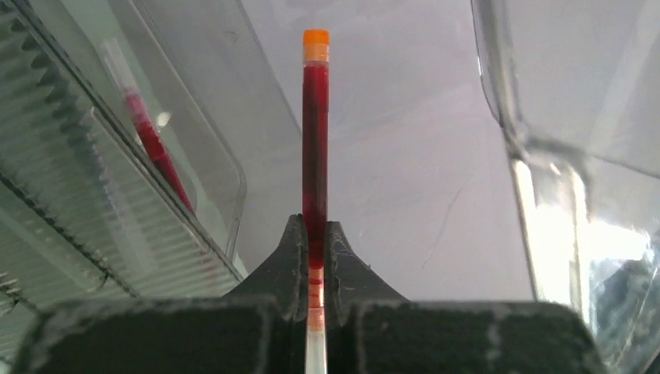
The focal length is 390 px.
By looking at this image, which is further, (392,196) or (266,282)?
(392,196)

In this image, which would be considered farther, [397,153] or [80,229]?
[397,153]

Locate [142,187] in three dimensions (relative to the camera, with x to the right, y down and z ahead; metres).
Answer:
(-0.082, 0.000, 0.169)

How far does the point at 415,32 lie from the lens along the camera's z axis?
0.324m

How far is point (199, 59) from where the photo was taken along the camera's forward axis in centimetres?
30.4

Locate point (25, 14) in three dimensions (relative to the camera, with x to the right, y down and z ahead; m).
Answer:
(-0.094, -0.053, 0.116)

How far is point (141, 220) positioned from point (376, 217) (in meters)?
0.402

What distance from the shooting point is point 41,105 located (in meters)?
0.134

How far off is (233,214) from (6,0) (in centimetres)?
21.6

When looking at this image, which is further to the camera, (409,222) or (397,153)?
(409,222)

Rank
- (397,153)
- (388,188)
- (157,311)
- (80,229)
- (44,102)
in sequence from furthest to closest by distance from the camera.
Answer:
(388,188)
(397,153)
(80,229)
(44,102)
(157,311)

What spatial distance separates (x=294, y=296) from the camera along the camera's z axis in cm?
8.0

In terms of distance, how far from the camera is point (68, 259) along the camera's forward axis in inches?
6.50

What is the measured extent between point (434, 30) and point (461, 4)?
28 millimetres

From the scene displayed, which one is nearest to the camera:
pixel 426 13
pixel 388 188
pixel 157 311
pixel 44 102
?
pixel 157 311

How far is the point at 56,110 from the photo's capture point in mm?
137

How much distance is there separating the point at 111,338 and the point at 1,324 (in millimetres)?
218

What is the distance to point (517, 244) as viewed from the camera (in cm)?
55.9

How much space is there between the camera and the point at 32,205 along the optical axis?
0.160 metres

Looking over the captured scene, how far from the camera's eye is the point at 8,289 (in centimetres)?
17.1

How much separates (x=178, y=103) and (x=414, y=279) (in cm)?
44.0

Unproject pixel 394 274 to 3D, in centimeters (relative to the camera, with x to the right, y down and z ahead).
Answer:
(9.9, 13.4, 59.7)

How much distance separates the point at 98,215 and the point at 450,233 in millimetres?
486
